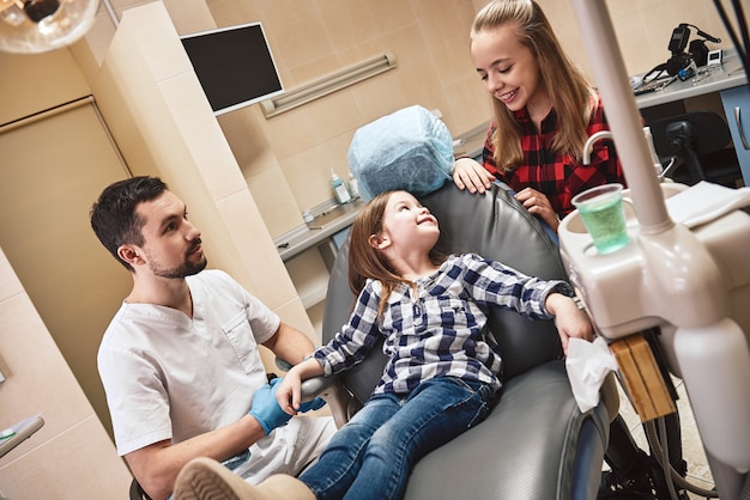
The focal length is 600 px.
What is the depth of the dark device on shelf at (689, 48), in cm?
282.4
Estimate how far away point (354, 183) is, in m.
3.570
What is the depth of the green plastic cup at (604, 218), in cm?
89.3
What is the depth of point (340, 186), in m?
3.527
